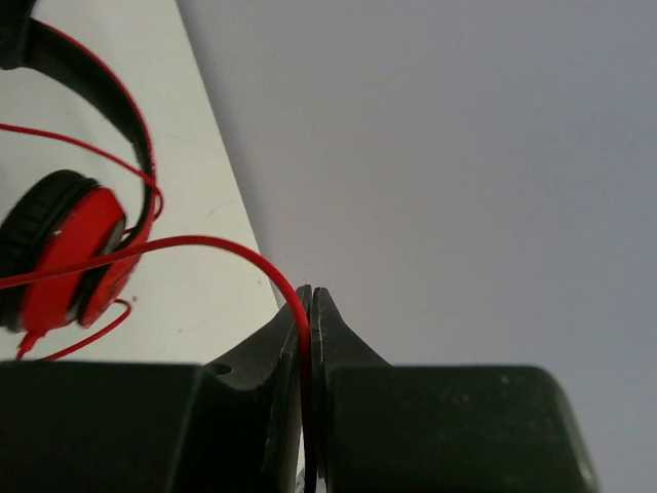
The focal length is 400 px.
* **the back wall at [462, 154] depth (from camera) (cm):** 44.6
* **the ear cup at [67, 252] camera distance (cm):** 18.7
* **the point at [55, 36] compared to the point at [469, 60], nearer:** point at [55, 36]
* **range to the point at [13, 150] (cm):** 37.3
